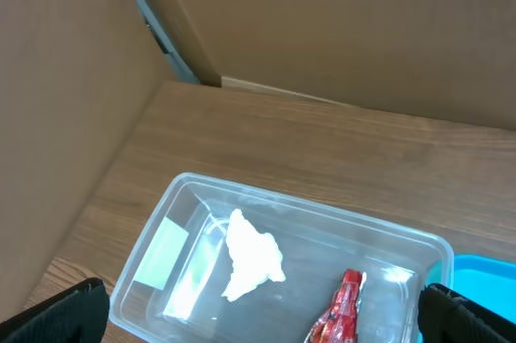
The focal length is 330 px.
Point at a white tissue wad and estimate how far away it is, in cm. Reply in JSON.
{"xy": [254, 251], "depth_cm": 39.3}
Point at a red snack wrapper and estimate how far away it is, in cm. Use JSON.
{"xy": [331, 340], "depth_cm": 34.6}
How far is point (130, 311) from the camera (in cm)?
36.1
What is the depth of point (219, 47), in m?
0.59
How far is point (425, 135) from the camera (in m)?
0.47
